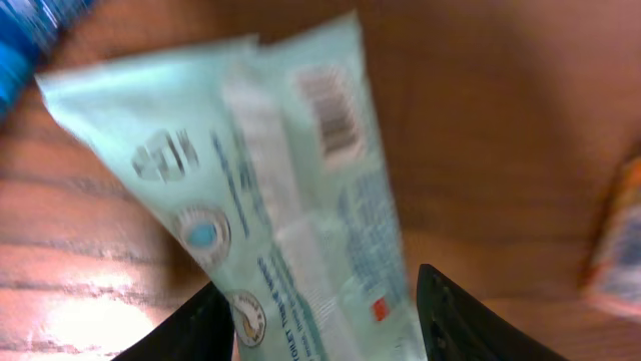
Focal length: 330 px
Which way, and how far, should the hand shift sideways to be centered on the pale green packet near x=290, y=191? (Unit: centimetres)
left: 0.9
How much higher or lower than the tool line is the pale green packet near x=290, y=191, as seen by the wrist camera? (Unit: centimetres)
up: 2.3
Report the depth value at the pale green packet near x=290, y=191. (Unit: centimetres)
10.6
